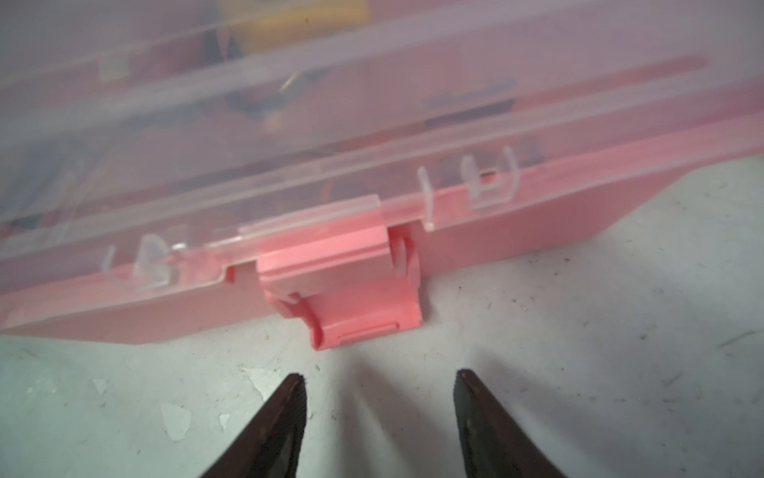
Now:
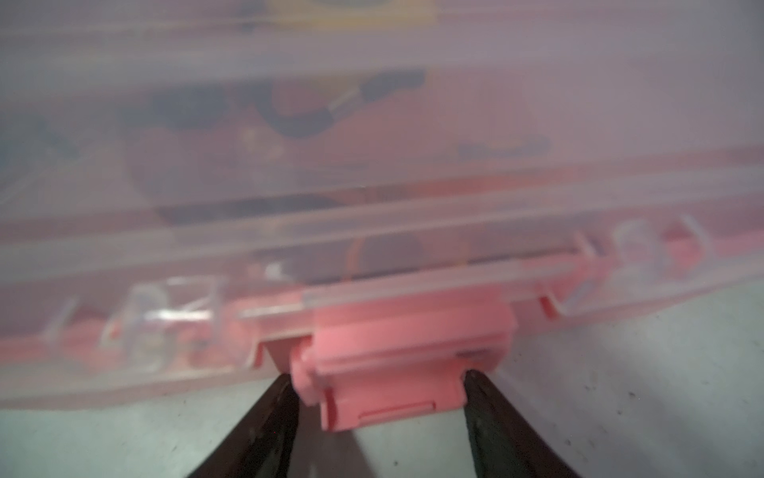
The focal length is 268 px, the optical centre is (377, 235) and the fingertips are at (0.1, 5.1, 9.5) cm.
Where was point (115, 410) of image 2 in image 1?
[173, 344]
